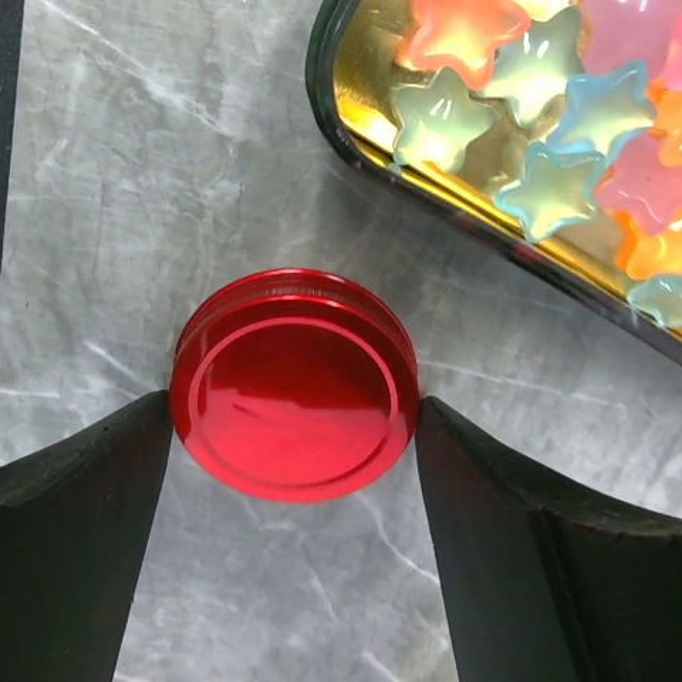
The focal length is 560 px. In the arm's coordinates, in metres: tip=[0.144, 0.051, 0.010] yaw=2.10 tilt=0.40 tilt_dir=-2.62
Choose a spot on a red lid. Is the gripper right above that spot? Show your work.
Red lid: pixel (293, 391)
Spot straight below the gripper: (289, 408)
Gap right in the image ~ 0.002 m
Gap up in the image ~ 0.012 m
Image right, in the arm's axes = (cos(yaw), sin(yaw)) = (cos(2.10), sin(2.10)) = (-0.505, 0.863)
Image up, in the arm's axes = (-sin(yaw), cos(yaw)) = (-0.863, -0.505)
Move = gap right * image right + gap up * image up = 0.002 * (-0.505, 0.863) + 0.012 * (-0.863, -0.505) = (-0.011, -0.004) m
Target = tip + move = (0.144, 0.051) + (-0.011, -0.004) = (0.133, 0.047) m
Length of the move = sqrt((-0.011)**2 + (-0.004)**2) = 0.012 m
Lined up (within 0.02 m)? 0.012 < 0.02, so yes
